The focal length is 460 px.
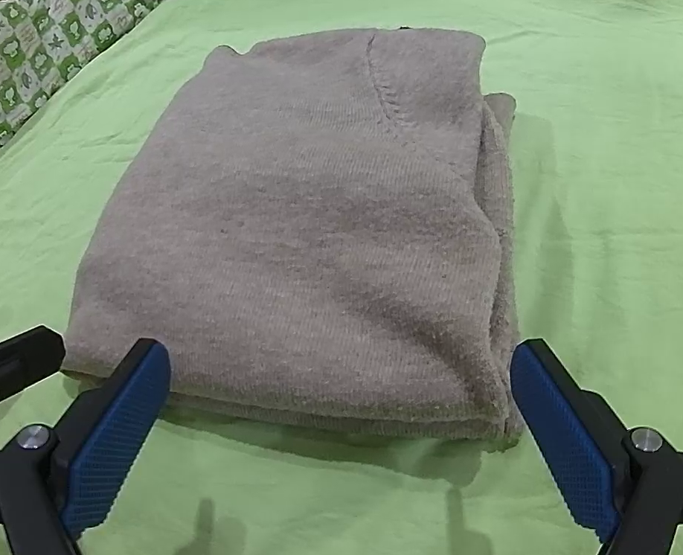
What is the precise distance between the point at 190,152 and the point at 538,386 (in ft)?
0.62

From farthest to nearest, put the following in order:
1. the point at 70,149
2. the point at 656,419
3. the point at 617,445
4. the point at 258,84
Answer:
1. the point at 70,149
2. the point at 258,84
3. the point at 656,419
4. the point at 617,445

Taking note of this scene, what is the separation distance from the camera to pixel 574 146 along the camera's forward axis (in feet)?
0.83

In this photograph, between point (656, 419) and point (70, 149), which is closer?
point (656, 419)

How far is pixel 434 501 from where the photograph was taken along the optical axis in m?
0.17

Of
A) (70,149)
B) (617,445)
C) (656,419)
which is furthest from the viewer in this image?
(70,149)

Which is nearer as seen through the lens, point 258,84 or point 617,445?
point 617,445

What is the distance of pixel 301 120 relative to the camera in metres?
0.21

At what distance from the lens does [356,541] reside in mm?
161

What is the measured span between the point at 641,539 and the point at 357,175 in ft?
0.53

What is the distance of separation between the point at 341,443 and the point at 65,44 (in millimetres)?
619

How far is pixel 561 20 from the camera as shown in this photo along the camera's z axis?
0.33m

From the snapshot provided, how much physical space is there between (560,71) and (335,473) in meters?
0.31

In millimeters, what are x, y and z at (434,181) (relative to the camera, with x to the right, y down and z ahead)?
(37, -37, 175)

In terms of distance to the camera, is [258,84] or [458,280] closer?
[458,280]

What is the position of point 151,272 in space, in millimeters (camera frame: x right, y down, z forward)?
(-82, -1, 187)

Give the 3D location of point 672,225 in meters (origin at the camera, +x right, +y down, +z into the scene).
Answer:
(0.177, -0.022, 0.199)

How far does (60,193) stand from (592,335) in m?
0.42

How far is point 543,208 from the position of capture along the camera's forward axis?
9.23 inches

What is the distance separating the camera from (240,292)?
176 millimetres

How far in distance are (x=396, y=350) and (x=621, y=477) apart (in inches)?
3.70

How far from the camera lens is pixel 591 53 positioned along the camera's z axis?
29.7 centimetres

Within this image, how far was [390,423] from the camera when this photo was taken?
17.1cm
